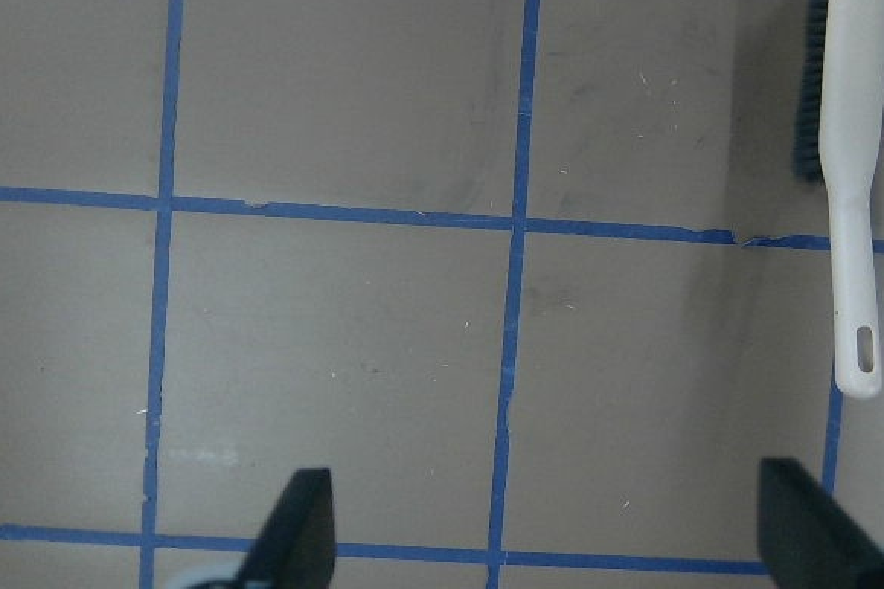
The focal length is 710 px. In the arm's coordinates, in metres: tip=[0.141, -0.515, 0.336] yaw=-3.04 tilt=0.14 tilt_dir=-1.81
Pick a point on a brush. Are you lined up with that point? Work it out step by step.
Brush: pixel (848, 16)
Where the gripper would land: (489, 320)
Offset right in the picture ~ 0.228 m
Offset up in the picture ~ 0.191 m
Picture right, in the arm's axes = (cos(yaw), sin(yaw)) = (cos(-3.04), sin(-3.04)) = (-0.995, -0.101)
Picture up, in the arm's axes = (-sin(yaw), cos(yaw)) = (0.101, -0.995)
Move = offset right * picture right + offset up * picture up = 0.228 * (-0.995, -0.101) + 0.191 * (0.101, -0.995) = (-0.208, -0.213) m
Goal = tip + move = (0.141, -0.515) + (-0.208, -0.213) = (-0.067, -0.728) m
Distance to move = sqrt((-0.208)**2 + (-0.213)**2) = 0.298 m
Lined up (within 0.02 m)? 0.298 >= 0.02, so no
